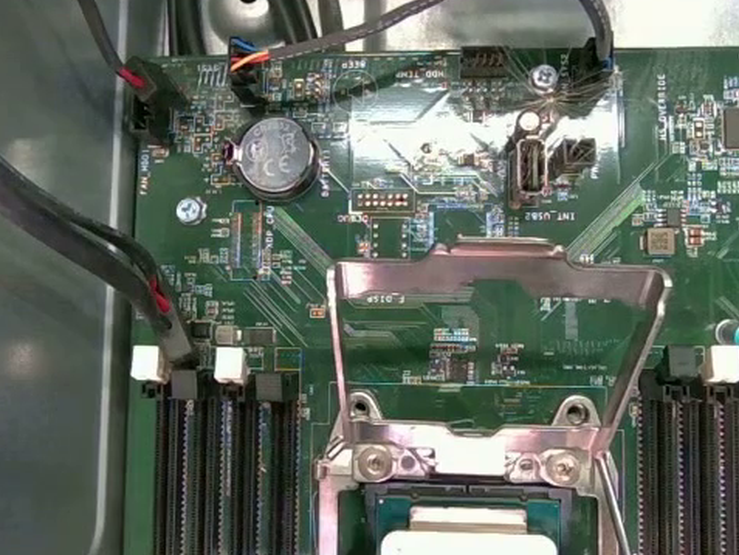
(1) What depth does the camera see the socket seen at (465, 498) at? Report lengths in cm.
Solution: 15.1 cm.
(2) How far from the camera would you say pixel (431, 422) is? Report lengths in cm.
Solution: 15.5 cm.
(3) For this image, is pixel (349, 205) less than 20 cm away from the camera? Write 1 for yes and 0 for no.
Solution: 1
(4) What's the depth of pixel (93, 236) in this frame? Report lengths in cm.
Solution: 12.1 cm.
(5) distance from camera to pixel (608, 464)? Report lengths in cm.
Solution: 15.1 cm.
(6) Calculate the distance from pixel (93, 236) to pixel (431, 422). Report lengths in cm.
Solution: 8.9 cm.
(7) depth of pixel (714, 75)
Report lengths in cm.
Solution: 15.9 cm.
